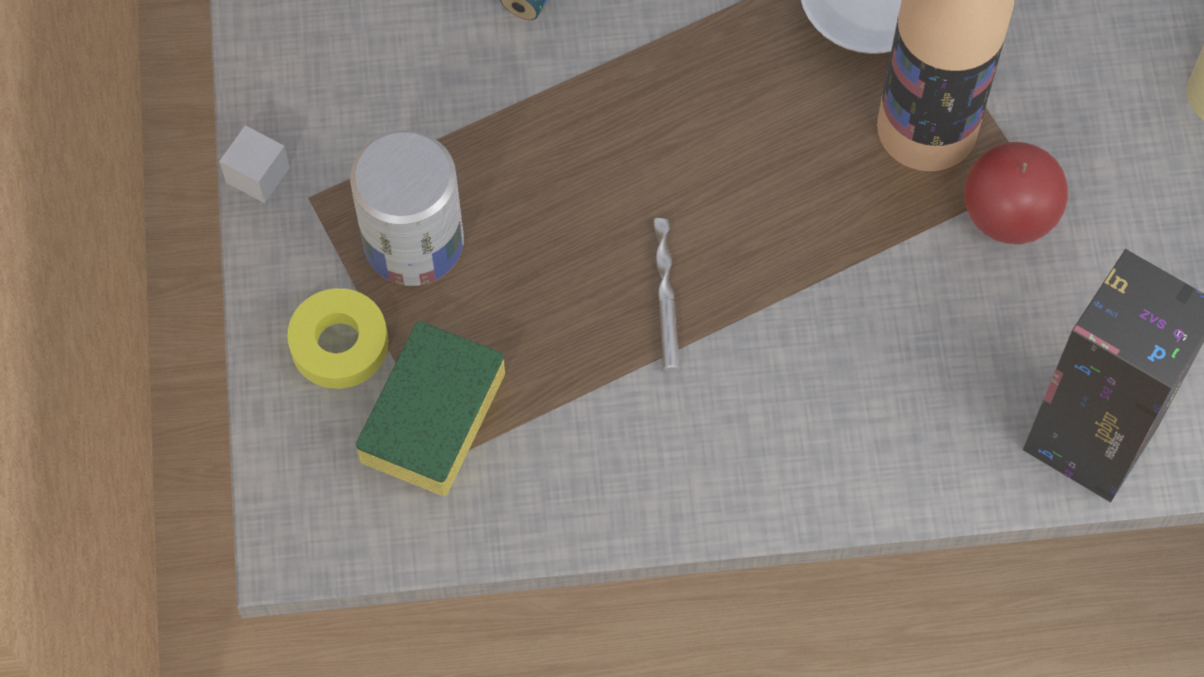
Prompt: Say the depth of the sponge at 431,408. (Unit: m)
Response: roughly 1.76 m

Prompt: Tell me the distance between the sponge at 431,408 and the surface at 912,10. (Unit: m)
Response: roughly 0.43 m

Prompt: Is the separation between the cube at 254,164 and the camera under 1 m?
Response: no

Prompt: Distance of the surface at 87,163 from the lens (m)?
Response: roughly 2.29 m

Prompt: Need depth of the surface at 231,544 from the camera. (Unit: m)
Response: roughly 2.48 m

